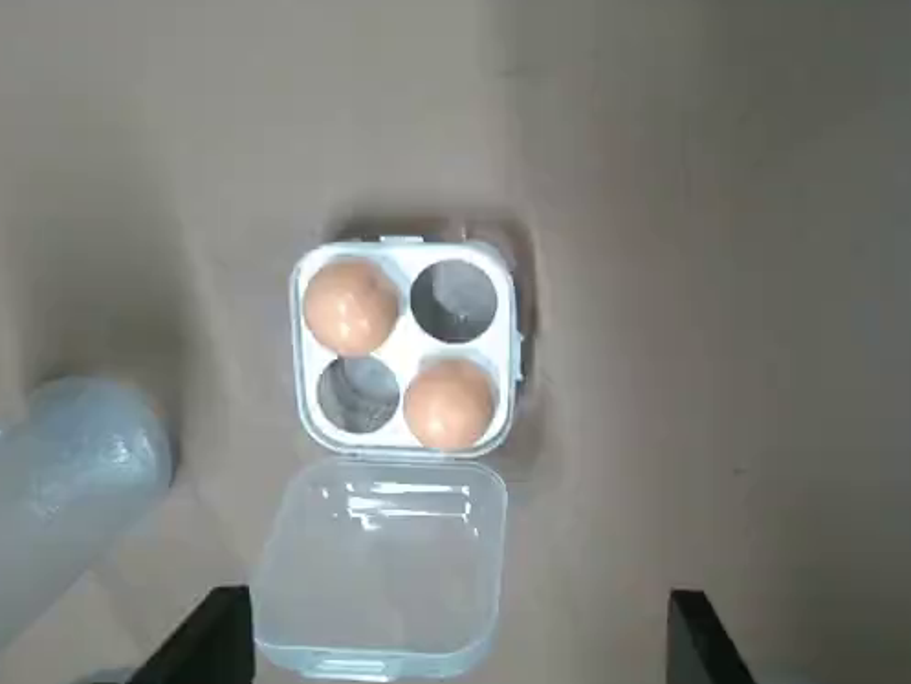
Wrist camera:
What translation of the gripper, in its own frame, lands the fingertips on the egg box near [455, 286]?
It's 17 millimeters left, 66 millimeters up and 191 millimeters forward.
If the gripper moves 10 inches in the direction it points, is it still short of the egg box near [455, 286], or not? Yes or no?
no
